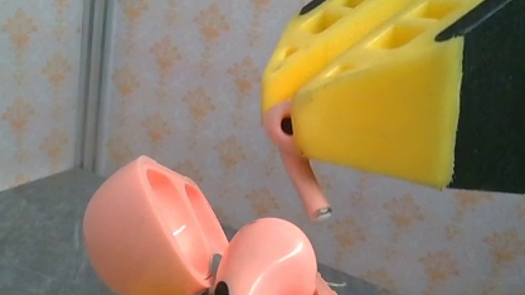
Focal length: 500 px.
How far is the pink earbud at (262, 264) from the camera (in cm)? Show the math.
Physical size ≈ 1.6 cm
Opposite edges: (219, 264), (316, 264)
Size in pixels = 316 - 219 = 97 px
Depth = focal length * physical size / size in pixels = 500 * 1.6 / 97 = 8.2 cm
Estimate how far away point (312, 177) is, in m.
0.12
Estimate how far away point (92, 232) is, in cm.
8.8
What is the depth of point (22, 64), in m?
0.72
